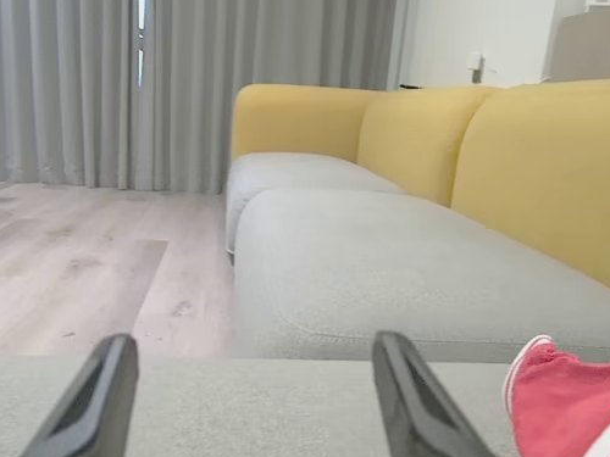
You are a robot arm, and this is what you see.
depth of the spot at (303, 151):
9.7 feet
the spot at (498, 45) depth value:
7.6 feet
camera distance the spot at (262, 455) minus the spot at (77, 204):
-9.0 feet
